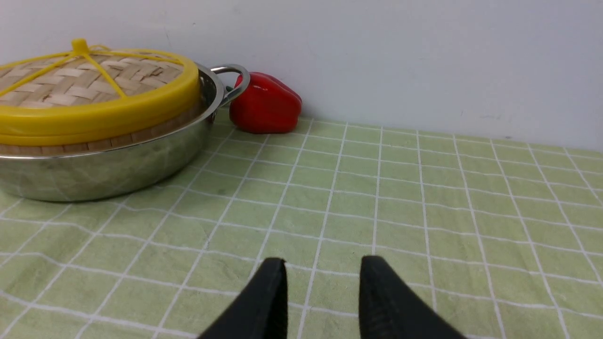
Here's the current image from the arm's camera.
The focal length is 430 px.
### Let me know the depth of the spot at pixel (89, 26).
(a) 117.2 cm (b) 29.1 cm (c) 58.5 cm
c

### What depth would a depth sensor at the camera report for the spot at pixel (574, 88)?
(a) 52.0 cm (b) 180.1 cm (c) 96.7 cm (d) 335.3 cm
a

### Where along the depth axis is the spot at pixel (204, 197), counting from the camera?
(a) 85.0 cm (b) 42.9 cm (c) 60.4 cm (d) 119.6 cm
b

